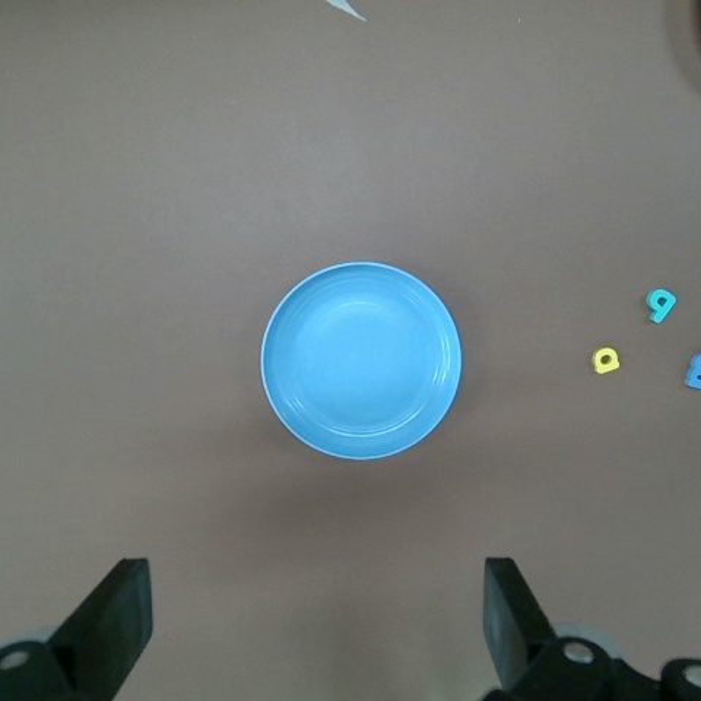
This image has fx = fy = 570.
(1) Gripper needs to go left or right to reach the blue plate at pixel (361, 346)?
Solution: right
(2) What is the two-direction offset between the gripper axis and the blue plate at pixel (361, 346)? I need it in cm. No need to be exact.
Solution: right by 2 / up by 4
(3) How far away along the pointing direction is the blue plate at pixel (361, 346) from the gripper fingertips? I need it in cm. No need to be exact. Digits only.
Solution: 41
